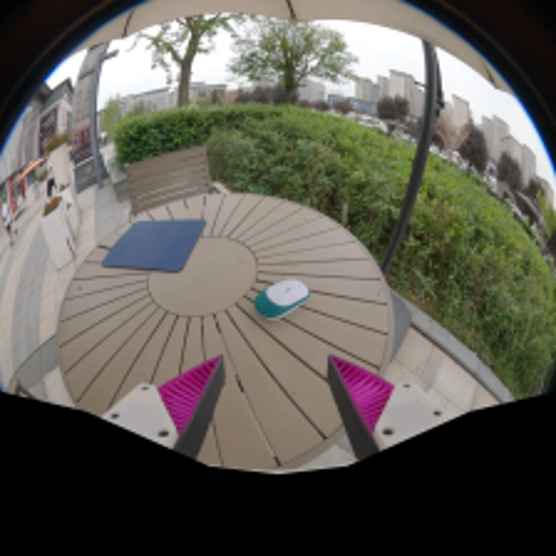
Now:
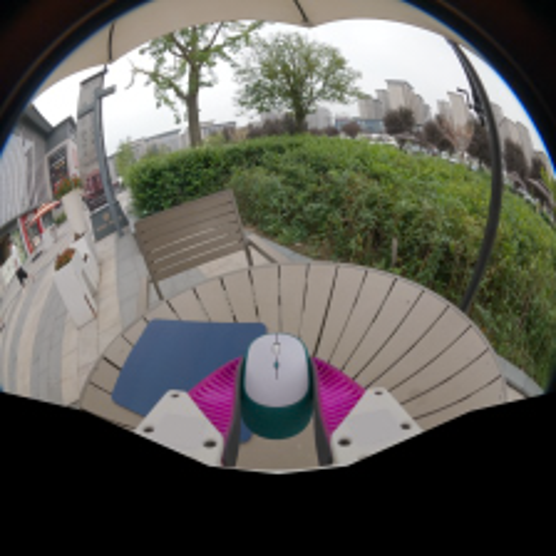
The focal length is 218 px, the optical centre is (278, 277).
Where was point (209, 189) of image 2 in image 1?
[188, 146]
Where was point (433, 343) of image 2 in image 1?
[315, 243]
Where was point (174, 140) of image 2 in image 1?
[162, 97]
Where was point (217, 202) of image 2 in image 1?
[191, 154]
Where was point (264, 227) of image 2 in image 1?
[233, 183]
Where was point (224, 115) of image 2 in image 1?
[216, 78]
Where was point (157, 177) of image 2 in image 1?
[142, 133]
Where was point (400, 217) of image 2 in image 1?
[354, 185]
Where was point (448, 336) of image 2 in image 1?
[330, 243]
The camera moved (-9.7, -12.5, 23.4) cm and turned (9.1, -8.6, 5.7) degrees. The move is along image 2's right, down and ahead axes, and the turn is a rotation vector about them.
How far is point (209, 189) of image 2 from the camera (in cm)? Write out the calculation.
In image 1: (188, 146)
Lens distortion: too large to triangulate
Depth by eye: about 296.2 cm
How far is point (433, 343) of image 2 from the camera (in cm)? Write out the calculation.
In image 1: (315, 243)
Lens distortion: too large to triangulate
Depth by eye: about 28.5 cm
